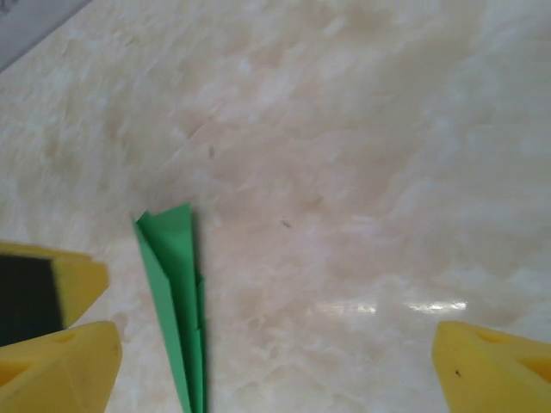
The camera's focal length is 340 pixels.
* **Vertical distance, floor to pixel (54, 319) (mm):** 118
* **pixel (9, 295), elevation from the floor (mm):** 136
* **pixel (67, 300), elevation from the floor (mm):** 114
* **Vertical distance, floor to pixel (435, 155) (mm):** 0
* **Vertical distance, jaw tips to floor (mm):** 115
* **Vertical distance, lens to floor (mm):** 201
